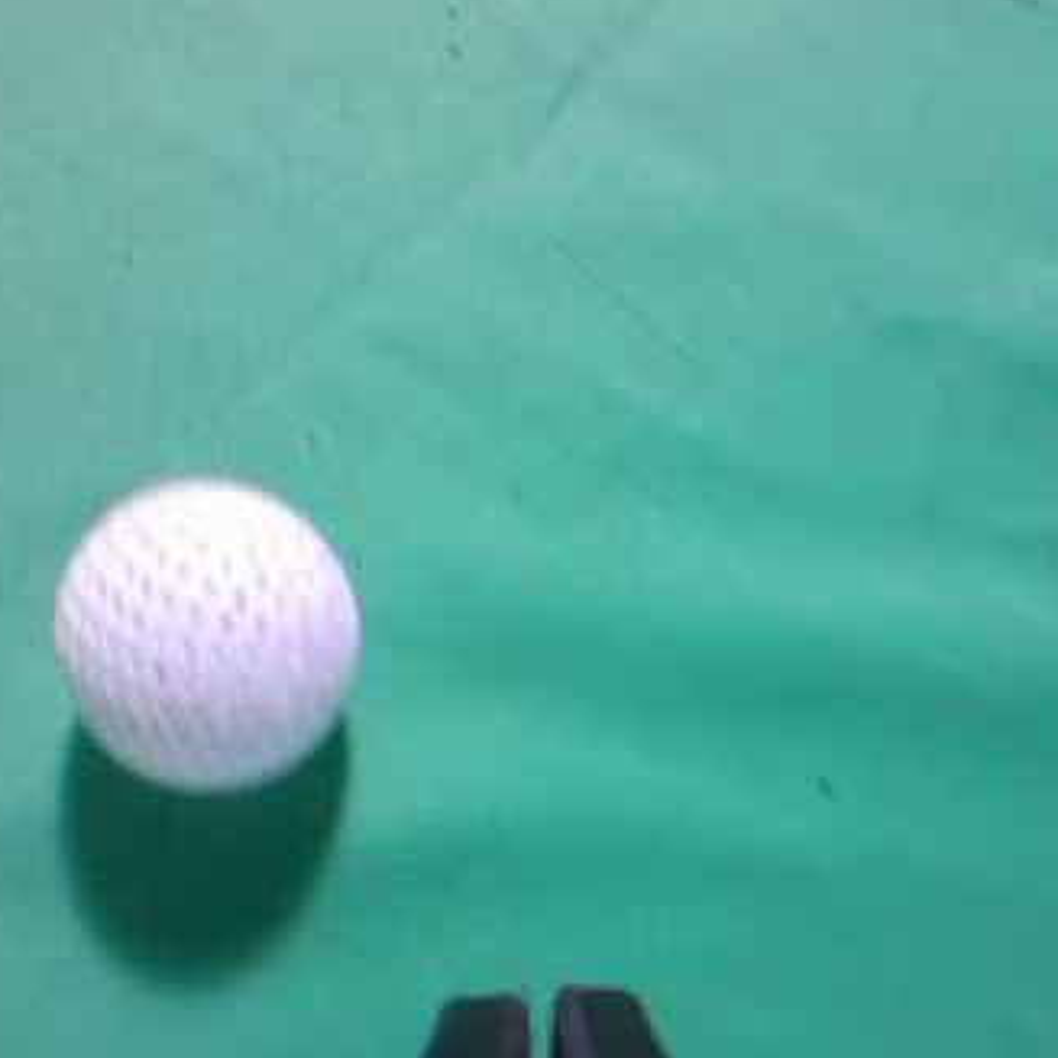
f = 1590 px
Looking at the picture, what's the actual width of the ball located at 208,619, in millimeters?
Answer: 38 millimeters
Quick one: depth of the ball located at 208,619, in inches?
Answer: 7.7 inches
